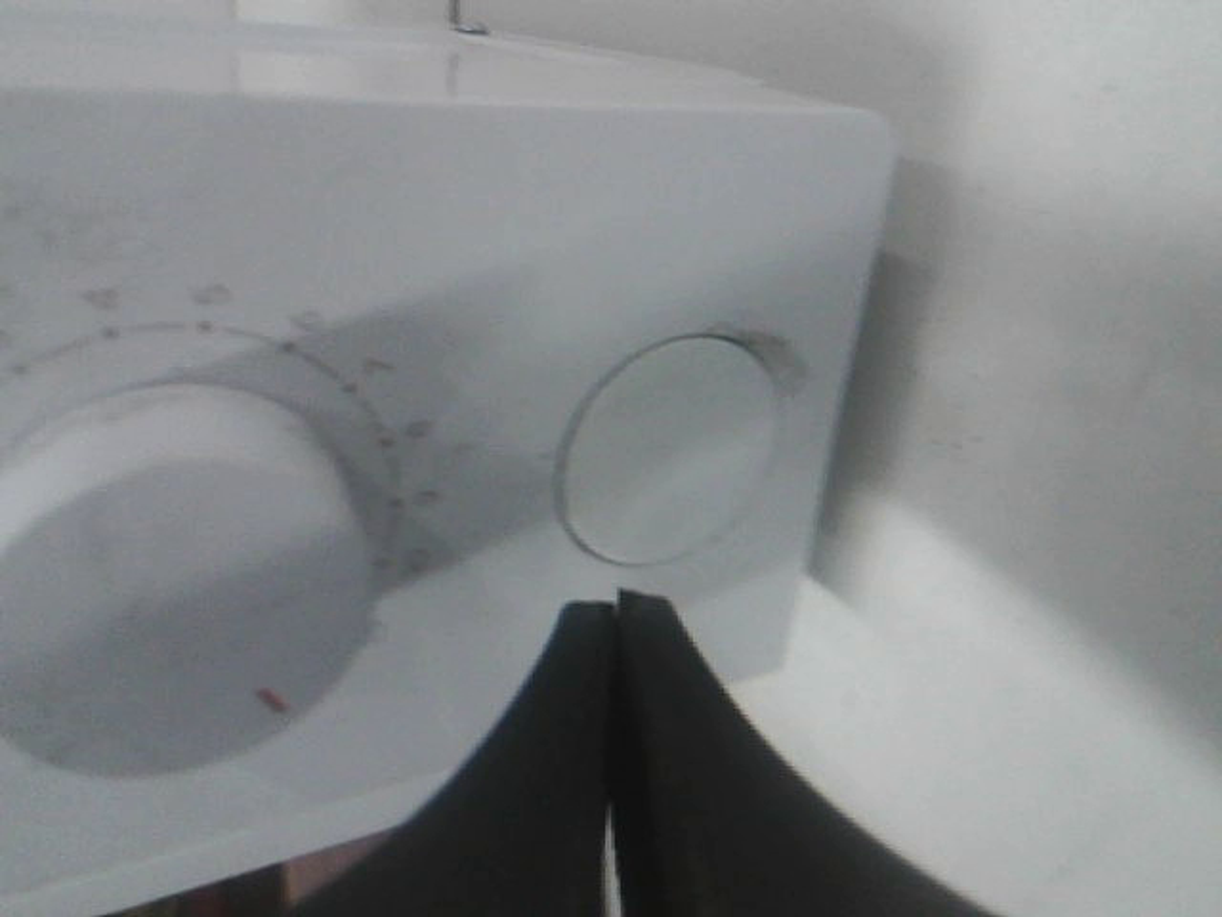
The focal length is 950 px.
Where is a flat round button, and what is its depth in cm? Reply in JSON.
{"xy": [667, 447], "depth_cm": 13.3}
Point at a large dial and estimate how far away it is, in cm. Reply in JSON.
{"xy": [161, 575], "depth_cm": 9.2}
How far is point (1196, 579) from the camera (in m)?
0.117
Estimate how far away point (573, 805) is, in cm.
7.3
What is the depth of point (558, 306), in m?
0.117
